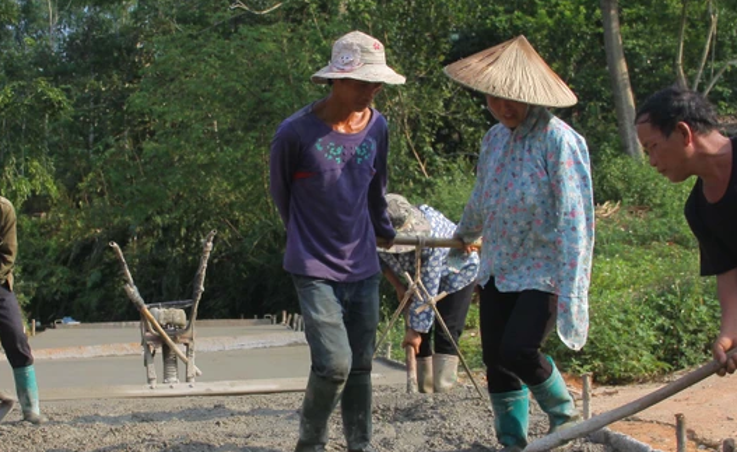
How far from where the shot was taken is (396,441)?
5.10 metres

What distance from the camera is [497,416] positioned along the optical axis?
439 centimetres

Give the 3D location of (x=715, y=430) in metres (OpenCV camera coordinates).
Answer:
(1.92, 1.13, 6.46)

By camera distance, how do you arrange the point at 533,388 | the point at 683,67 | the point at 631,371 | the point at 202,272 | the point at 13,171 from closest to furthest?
the point at 533,388
the point at 202,272
the point at 631,371
the point at 13,171
the point at 683,67

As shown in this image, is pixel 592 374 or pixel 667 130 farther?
pixel 592 374

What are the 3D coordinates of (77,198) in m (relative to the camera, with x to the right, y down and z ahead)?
(-5.49, -0.53, 21.39)

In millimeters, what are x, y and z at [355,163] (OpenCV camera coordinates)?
(-49, -240, 4389)

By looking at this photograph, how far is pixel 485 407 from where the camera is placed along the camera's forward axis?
5921 mm

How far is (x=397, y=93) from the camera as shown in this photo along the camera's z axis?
58.4 ft

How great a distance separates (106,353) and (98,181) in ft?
31.5

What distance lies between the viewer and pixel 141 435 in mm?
5169

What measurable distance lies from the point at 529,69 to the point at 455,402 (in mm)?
2370

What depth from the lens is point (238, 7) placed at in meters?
20.8

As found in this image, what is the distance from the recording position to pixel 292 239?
4.34 meters

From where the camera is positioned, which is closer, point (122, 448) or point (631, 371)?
point (122, 448)

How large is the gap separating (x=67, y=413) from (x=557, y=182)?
11.6 ft

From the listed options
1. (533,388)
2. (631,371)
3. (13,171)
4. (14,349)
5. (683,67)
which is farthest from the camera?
(683,67)

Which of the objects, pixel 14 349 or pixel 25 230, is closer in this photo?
pixel 14 349

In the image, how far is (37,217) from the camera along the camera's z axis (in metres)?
22.2

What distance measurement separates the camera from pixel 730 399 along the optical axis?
7459mm

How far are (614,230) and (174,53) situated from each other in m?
7.34

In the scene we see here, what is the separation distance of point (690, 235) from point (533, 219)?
12.3 meters

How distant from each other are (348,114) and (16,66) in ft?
69.0
